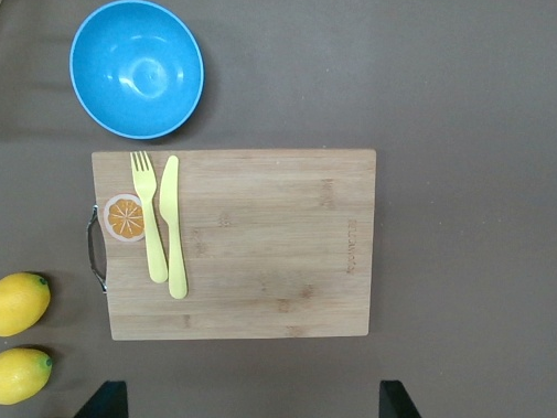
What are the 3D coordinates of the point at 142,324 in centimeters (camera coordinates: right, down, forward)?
(-17.0, 14.5, 53.0)

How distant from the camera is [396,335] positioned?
0.56 meters

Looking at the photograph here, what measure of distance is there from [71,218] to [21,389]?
0.698 feet

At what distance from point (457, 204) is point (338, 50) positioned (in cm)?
23.5

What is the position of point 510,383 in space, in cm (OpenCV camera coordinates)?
(32.0, 24.1, 57.3)

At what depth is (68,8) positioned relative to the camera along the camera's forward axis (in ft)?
1.56

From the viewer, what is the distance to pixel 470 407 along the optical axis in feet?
1.90

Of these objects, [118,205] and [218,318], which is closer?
[118,205]

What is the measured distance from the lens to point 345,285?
1.730ft

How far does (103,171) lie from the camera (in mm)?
494

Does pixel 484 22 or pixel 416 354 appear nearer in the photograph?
pixel 484 22

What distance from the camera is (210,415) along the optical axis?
22.39 inches

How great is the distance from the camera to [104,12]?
0.43 m

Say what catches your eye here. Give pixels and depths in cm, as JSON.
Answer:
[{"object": "blue bowl", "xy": [138, 67], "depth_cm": 47.4}, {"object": "wooden cutting board", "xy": [256, 247], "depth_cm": 51.6}, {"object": "yellow fork", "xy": [149, 218], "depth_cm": 50.0}]

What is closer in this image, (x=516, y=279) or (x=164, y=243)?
(x=164, y=243)

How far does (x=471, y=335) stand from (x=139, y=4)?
55.8 cm

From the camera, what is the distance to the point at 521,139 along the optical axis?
0.51m

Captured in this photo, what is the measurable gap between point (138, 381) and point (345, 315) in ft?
0.94
